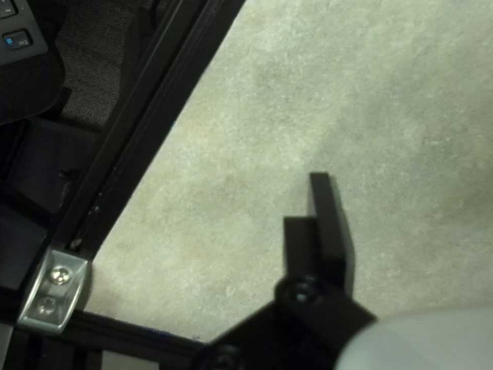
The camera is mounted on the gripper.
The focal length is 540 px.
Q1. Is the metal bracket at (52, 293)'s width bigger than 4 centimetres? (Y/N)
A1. N

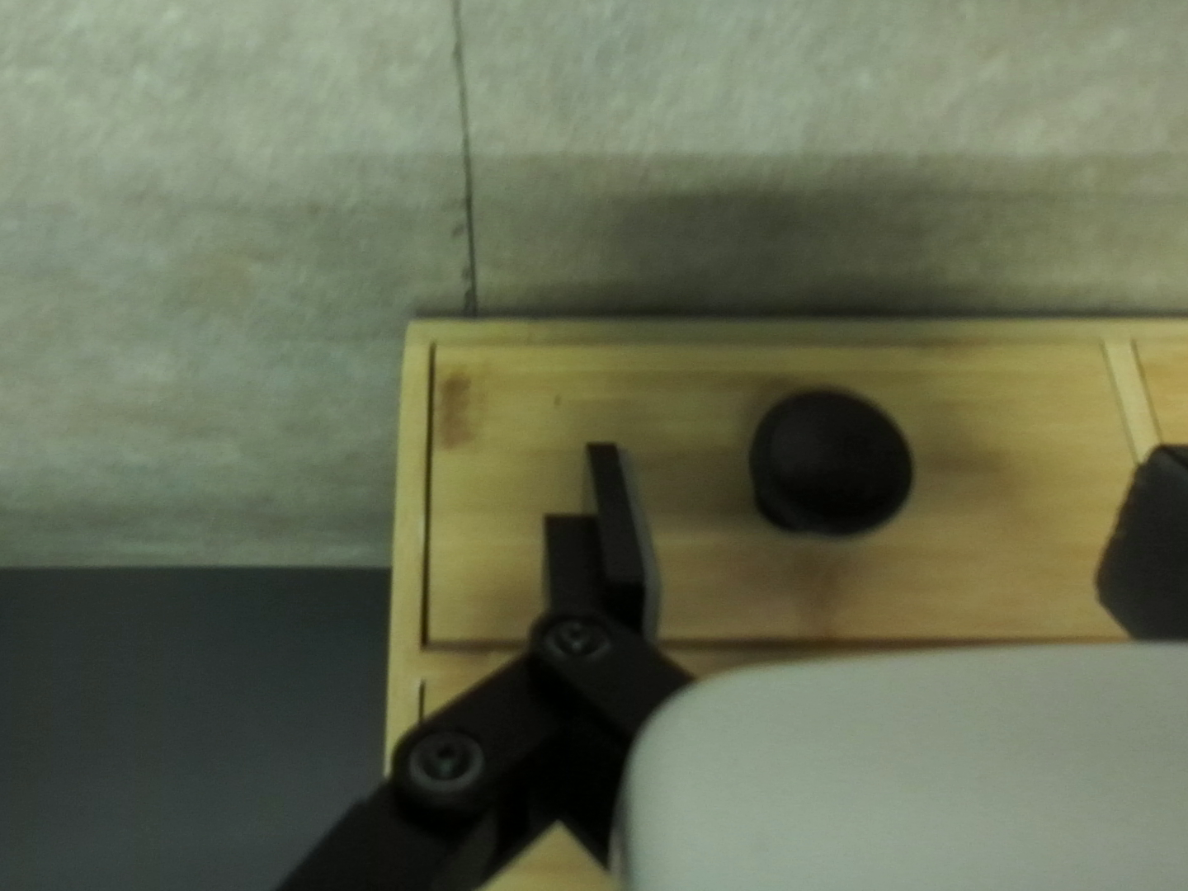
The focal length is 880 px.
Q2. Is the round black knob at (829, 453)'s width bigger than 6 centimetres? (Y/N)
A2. N

